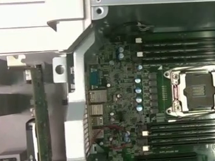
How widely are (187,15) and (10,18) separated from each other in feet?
0.919

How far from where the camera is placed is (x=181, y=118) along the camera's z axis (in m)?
0.346

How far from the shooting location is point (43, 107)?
1.093 feet

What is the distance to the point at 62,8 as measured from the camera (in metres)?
0.219

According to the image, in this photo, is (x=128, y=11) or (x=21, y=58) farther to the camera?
(x=21, y=58)

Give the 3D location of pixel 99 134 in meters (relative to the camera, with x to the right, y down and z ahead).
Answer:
(-0.011, 0.076, 0.339)

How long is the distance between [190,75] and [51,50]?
0.724 feet

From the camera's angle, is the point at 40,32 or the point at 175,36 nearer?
the point at 175,36

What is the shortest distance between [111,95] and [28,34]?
0.166 m

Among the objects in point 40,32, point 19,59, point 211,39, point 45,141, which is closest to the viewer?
point 19,59

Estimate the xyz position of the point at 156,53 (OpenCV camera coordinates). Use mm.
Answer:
(74, -41, 355)

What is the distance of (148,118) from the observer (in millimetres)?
354

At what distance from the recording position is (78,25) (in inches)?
8.63

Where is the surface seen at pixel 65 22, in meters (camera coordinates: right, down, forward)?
(-0.037, -0.052, 0.220)

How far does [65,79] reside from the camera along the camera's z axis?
0.231 metres

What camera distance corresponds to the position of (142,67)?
0.357 m

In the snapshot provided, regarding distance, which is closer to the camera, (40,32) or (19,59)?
(19,59)

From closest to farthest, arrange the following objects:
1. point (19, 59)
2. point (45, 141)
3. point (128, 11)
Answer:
point (128, 11)
point (19, 59)
point (45, 141)

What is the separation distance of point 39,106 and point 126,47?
5.88 inches

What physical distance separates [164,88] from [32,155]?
0.663 feet

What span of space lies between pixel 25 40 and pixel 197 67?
0.271 meters

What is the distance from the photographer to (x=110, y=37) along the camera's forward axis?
1.190 feet

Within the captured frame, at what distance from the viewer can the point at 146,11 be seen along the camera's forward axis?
0.238m
